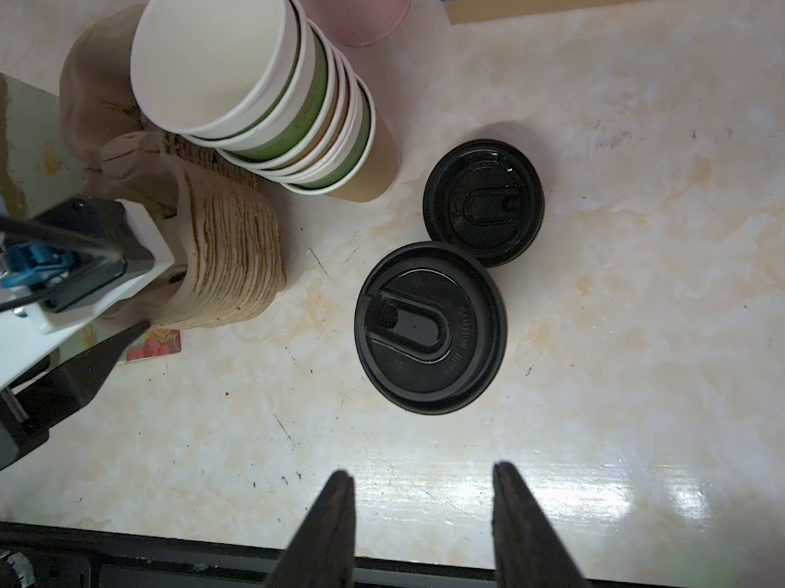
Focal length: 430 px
The lid seen at <430, 310> is how far from the camera? A rough figure will do.
23 cm
